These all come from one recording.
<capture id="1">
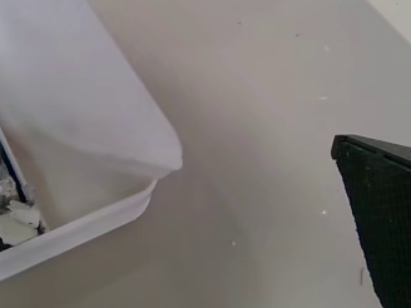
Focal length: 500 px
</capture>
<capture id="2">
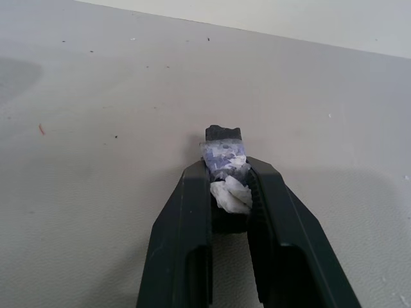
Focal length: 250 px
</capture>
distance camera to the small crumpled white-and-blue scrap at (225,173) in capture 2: 0.08 meters
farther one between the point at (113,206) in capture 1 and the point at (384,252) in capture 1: the point at (113,206) in capture 1
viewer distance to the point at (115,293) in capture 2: 0.07 meters
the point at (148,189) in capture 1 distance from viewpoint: 0.16 meters
